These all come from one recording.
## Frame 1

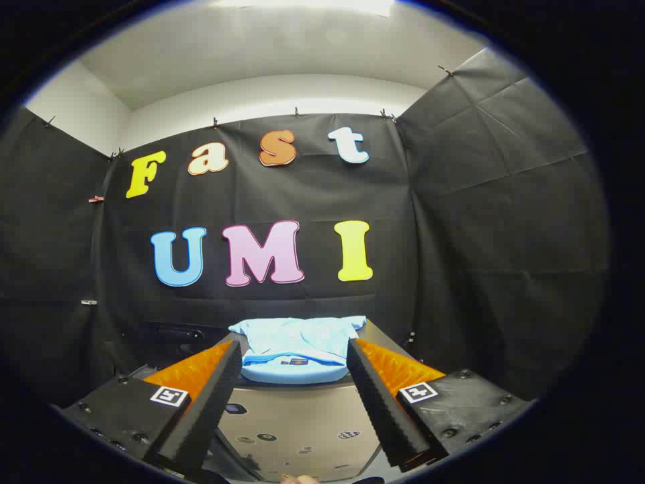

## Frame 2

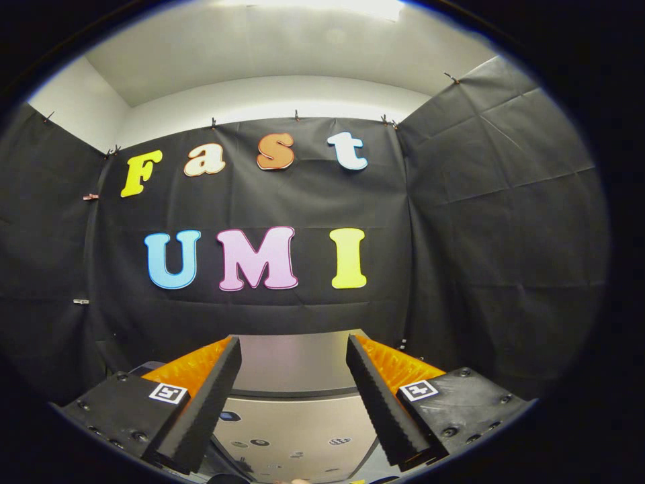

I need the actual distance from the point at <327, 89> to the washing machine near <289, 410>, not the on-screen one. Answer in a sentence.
distance from the point at <327, 89> to the washing machine near <289, 410> is roughly 181.9 centimetres

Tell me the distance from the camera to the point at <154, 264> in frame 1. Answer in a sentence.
Along the camera's viewing axis, the point at <154, 264> in frame 1 is 86.6 centimetres out.

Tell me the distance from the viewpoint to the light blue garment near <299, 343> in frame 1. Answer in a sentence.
The camera sees the light blue garment near <299, 343> in frame 1 at a depth of 41.0 centimetres.

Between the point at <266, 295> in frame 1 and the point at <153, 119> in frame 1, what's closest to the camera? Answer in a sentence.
Looking at the point at <266, 295> in frame 1 and the point at <153, 119> in frame 1, the camera sits closer to the point at <266, 295> in frame 1.

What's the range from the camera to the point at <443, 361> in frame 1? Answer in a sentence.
Measured from the camera, the point at <443, 361> in frame 1 is 73.0 centimetres away.

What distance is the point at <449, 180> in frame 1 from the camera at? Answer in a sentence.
Relative to the camera, the point at <449, 180> in frame 1 sits at a depth of 77.9 centimetres.

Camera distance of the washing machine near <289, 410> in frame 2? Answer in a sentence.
In camera coordinates, the washing machine near <289, 410> in frame 2 has a depth of 23.5 centimetres.

